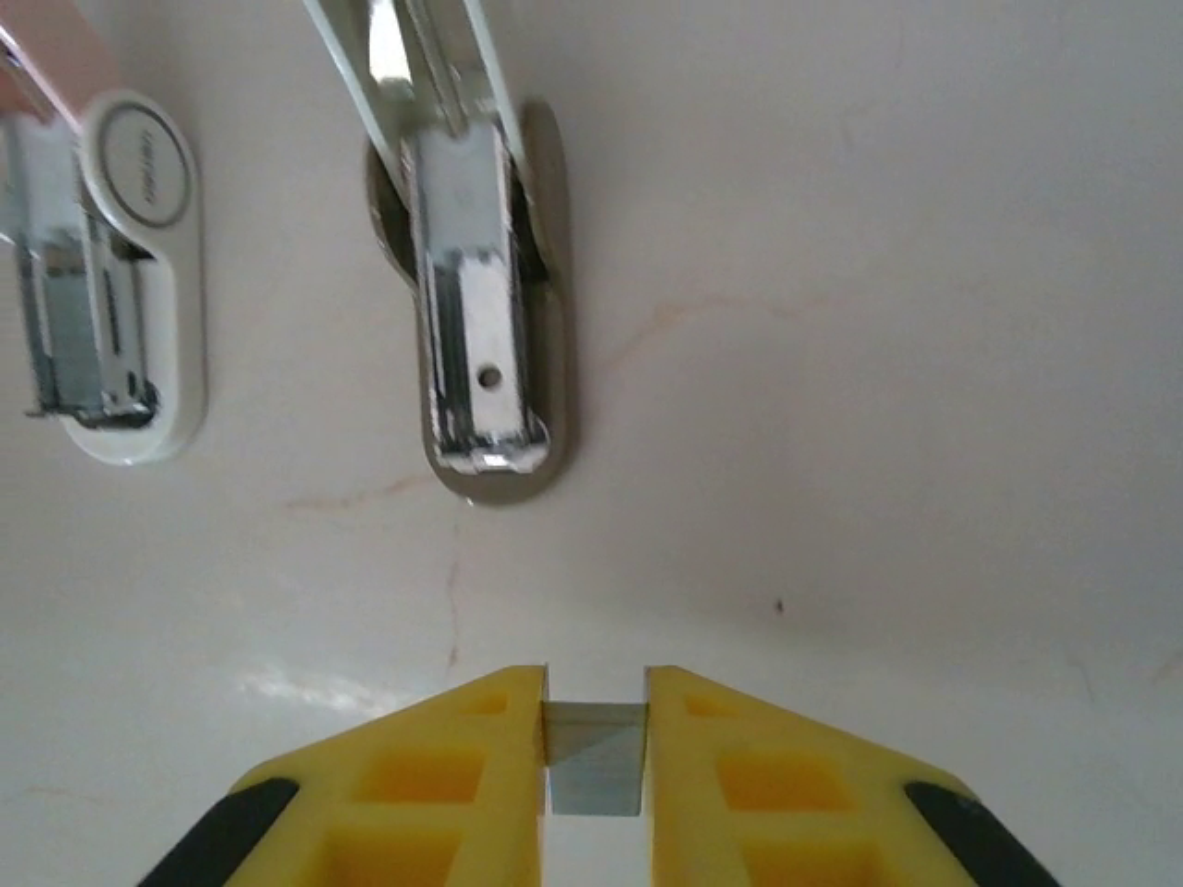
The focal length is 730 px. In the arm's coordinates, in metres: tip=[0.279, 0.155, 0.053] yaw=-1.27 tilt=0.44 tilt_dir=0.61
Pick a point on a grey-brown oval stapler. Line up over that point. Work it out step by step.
Grey-brown oval stapler: at (483, 313)
Where the gripper would land: (598, 703)
Error right in the picture ≈ -0.021 m
Error up in the picture ≈ 0.053 m
Picture right, in the arm's axes = (cos(yaw), sin(yaw)) = (cos(-1.27), sin(-1.27)) = (0.296, -0.955)
Picture up, in the arm's axes = (-sin(yaw), cos(yaw)) = (0.955, 0.296)
Move = error right * picture right + error up * picture up = -0.021 * (0.296, -0.955) + 0.053 * (0.955, 0.296) = (0.044, 0.036) m
Goal = tip + move = (0.279, 0.155) + (0.044, 0.036) = (0.323, 0.191) m
Distance to move = sqrt(0.044^2 + 0.036^2) = 0.057 m
Lined up before the move (within 0.02 m)? 0.057 >= 0.02, so no
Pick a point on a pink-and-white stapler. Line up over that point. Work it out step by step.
Pink-and-white stapler: at (111, 313)
Where the gripper would land: (598, 703)
Error right in the picture ≈ -0.091 m
Error up in the picture ≈ 0.054 m
Picture right, in the arm's axes = (cos(yaw), sin(yaw)) = (cos(-1.27), sin(-1.27)) = (0.296, -0.955)
Picture up, in the arm's axes = (-sin(yaw), cos(yaw)) = (0.955, 0.296)
Move = error right * picture right + error up * picture up = -0.091 * (0.296, -0.955) + 0.054 * (0.955, 0.296) = (0.025, 0.103) m
Goal = tip + move = (0.279, 0.155) + (0.025, 0.103) = (0.304, 0.258) m
Distance to move = sqrt(0.025^2 + 0.103^2) = 0.106 m
Lined up before the move (within 0.02 m)? 0.106 >= 0.02, so no
